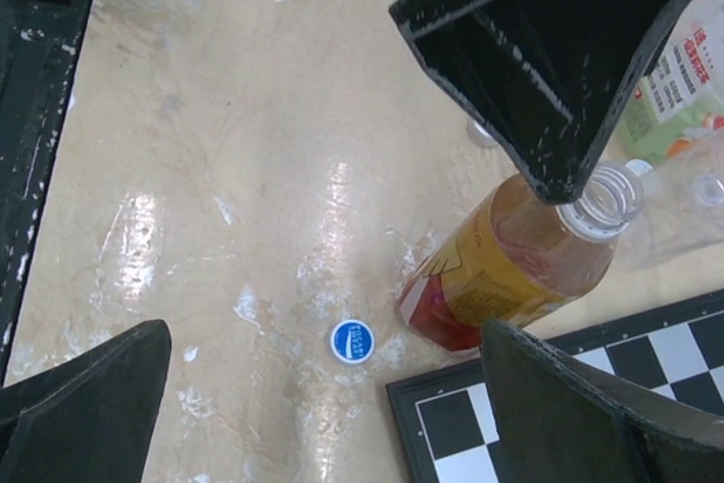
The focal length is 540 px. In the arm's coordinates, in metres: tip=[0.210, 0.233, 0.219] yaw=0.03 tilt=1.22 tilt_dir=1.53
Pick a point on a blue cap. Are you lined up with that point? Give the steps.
Blue cap: pixel (353, 345)
Going straight down, the gripper lands at: (271, 403)
Gap right in the picture ≈ 0.050 m
Gap up in the picture ≈ 0.036 m
Picture right, in the arm's axes = (cos(yaw), sin(yaw)) = (cos(0.03), sin(0.03)) = (1.000, 0.030)
Picture up, in the arm's axes = (-sin(yaw), cos(yaw)) = (-0.030, 1.000)
Move = gap right × picture right + gap up × picture up = 0.050 × (1.000, 0.030) + 0.036 × (-0.030, 1.000) = (0.049, 0.037) m
Target = tip + move = (0.210, 0.233) + (0.049, 0.037) = (0.259, 0.270) m
Distance to move = √(0.049² + 0.037²) = 0.061 m
Lined up (within 0.02 m)? 0.061 ≥ 0.02, so no
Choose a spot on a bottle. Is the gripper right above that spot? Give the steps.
Bottle: pixel (524, 255)
Going straight down, the gripper lands at: (271, 403)
Gap right in the picture ≈ 0.099 m
Gap up in the picture ≈ 0.050 m
Picture right, in the arm's axes = (cos(yaw), sin(yaw)) = (cos(0.03), sin(0.03)) = (1.000, 0.030)
Picture up, in the arm's axes = (-sin(yaw), cos(yaw)) = (-0.030, 1.000)
Move = gap right × picture right + gap up × picture up = 0.099 × (1.000, 0.030) + 0.050 × (-0.030, 1.000) = (0.098, 0.053) m
Target = tip + move = (0.210, 0.233) + (0.098, 0.053) = (0.308, 0.286) m
Distance to move = √(0.098² + 0.053²) = 0.111 m
Lined up (within 0.02 m)? 0.111 ≥ 0.02, so no
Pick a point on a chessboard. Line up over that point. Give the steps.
Chessboard: pixel (689, 351)
Going straight down, the gripper lands at: (271, 403)
Gap right in the picture ≈ 0.290 m
Gap up in the picture ≈ 0.035 m
Picture right, in the arm's axes = (cos(yaw), sin(yaw)) = (cos(0.03), sin(0.03)) = (1.000, 0.030)
Picture up, in the arm's axes = (-sin(yaw), cos(yaw)) = (-0.030, 1.000)
Move = gap right × picture right + gap up × picture up = 0.290 × (1.000, 0.030) + 0.035 × (-0.030, 1.000) = (0.289, 0.044) m
Target = tip + move = (0.210, 0.233) + (0.289, 0.044) = (0.499, 0.277) m
Distance to move = √(0.289² + 0.044²) = 0.292 m
Already lined up (within 0.02 m)? 0.292 ≥ 0.02, so no
